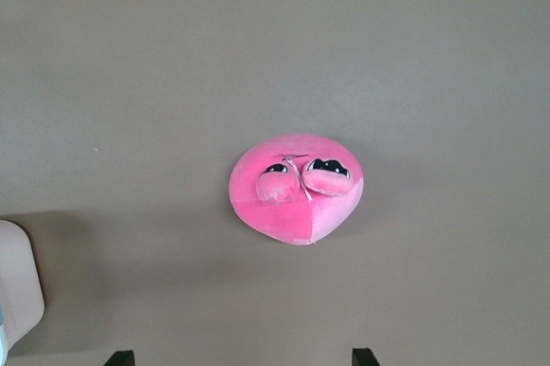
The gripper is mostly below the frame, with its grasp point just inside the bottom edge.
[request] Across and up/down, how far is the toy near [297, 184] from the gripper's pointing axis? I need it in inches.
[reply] It's 1.7 inches to the right and 2.8 inches up in the gripper's frame.
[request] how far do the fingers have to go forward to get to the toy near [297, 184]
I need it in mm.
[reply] I'd say 249 millimeters.
